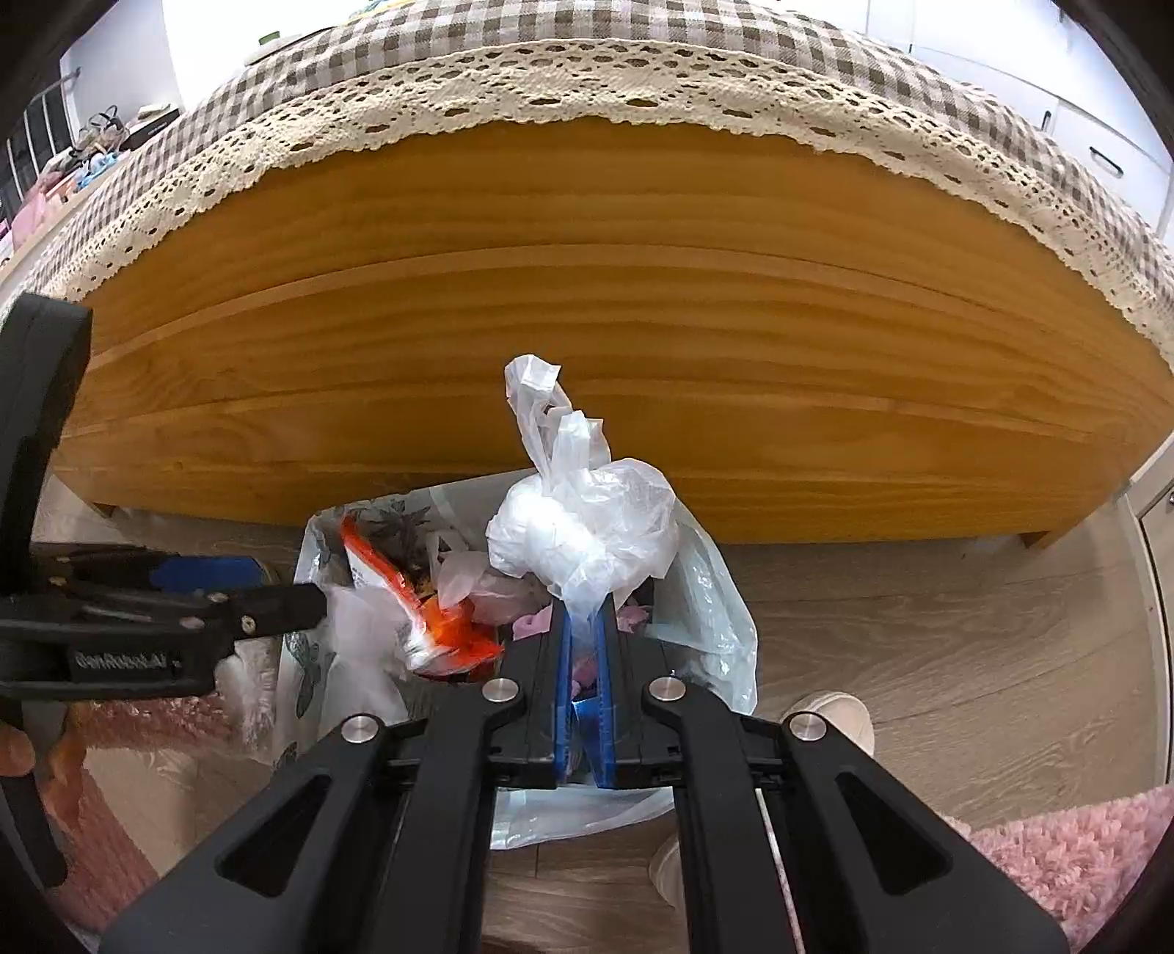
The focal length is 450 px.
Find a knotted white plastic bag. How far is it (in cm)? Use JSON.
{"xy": [588, 525], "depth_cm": 12.3}
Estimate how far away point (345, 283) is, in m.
0.176
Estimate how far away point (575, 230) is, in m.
0.157
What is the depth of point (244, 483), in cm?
34.6
